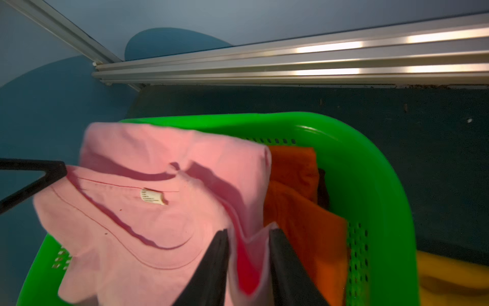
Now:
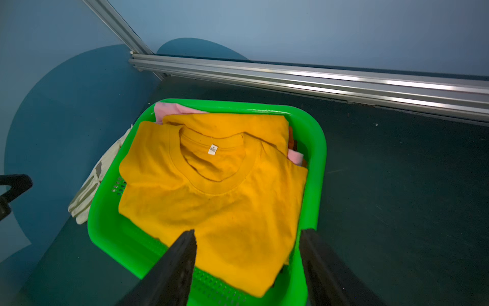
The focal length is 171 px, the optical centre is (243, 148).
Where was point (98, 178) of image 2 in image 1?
hidden
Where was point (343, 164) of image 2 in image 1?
[414, 199]
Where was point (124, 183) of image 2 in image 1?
[70, 254]
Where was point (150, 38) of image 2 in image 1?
[110, 41]
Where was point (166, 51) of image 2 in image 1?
[135, 53]
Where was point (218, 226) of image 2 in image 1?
out of view
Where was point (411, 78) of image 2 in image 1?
out of view
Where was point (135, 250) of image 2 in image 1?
out of view
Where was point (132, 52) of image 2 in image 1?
[95, 63]
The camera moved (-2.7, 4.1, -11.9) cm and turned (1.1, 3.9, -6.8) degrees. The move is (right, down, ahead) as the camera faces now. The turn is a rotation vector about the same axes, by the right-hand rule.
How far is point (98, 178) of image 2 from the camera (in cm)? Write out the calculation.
Same point in image 1: hidden, so can't triangulate
Estimated depth ≈ 46.8 cm
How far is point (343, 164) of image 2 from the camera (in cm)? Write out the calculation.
Same point in image 1: (414, 199)
Lens distortion: small
With the camera's turn undone = (414, 199) rotated by (-1.1, -3.9, 6.8) degrees = (386, 218)
Shift in y = 218 - 164 = 54 px
Pixels from centre = 218 - 148 = 70 px
Depth = (focal length * move down - pixels from centre * move ahead) / shift = (171 * 4.1 - 70 * (-11.9)) / 54 = (701.1 - (-833)) / 54 = 1534.1 / 54 = 28.4 cm
